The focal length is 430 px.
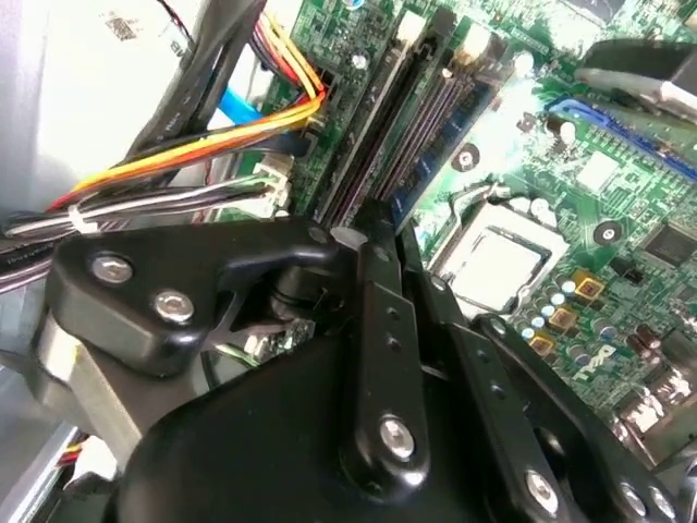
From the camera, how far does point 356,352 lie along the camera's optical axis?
8.2 cm

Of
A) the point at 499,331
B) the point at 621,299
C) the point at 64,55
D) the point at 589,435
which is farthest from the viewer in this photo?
the point at 621,299

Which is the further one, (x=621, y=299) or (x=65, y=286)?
(x=621, y=299)

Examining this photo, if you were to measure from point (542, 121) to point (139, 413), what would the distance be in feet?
0.545

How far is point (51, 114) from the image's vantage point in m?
0.182

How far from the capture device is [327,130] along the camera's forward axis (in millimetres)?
168

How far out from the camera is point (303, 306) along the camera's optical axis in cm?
11.5

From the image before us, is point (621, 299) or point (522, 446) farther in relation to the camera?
point (621, 299)

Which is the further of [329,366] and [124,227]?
[124,227]

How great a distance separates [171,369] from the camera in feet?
0.246

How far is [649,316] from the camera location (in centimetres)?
21.1

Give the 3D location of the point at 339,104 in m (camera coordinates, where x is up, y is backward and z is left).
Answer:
(0.058, -0.163, 0.003)

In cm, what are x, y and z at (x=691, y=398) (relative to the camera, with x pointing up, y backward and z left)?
(-7.3, -22.3, -18.0)

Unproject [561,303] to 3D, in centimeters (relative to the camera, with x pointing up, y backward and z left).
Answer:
(-2.1, -20.2, -10.1)

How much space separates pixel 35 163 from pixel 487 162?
0.650ft

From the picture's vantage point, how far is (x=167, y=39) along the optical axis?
116 mm

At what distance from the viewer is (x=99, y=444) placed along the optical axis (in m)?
0.142

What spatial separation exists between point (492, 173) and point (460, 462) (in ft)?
0.425

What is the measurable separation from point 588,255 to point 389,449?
0.170 m

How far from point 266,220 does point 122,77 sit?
11.4 centimetres

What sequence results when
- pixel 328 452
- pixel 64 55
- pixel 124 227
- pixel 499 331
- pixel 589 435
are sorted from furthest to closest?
pixel 64 55 > pixel 124 227 > pixel 499 331 > pixel 589 435 > pixel 328 452

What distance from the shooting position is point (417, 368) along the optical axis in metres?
0.083

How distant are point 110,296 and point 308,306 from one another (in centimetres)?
5.3
